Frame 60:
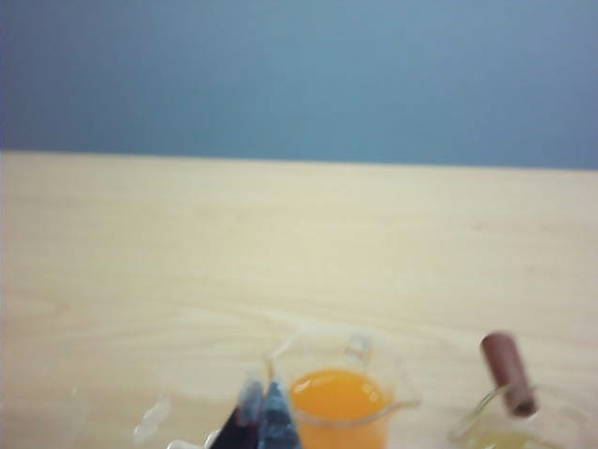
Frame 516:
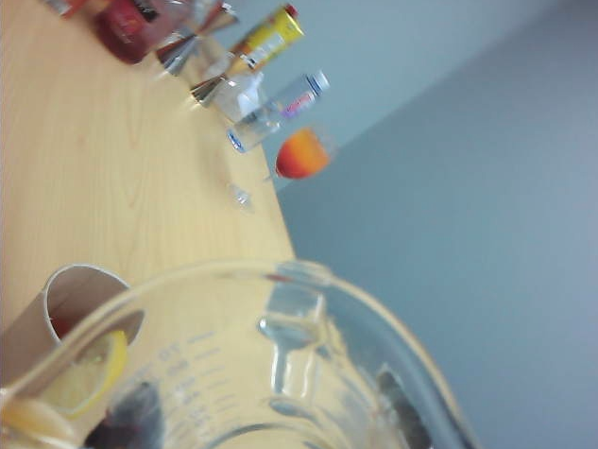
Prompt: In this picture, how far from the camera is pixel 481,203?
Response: 185.5 cm

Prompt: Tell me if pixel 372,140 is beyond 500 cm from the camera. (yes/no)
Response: no

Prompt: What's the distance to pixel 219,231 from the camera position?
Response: 66.8 cm

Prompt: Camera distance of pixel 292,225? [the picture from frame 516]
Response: 252.9 cm

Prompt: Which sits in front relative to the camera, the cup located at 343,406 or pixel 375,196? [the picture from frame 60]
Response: the cup located at 343,406

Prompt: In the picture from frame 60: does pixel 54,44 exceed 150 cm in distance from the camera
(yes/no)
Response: no

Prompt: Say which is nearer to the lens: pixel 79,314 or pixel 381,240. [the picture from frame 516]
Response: pixel 79,314

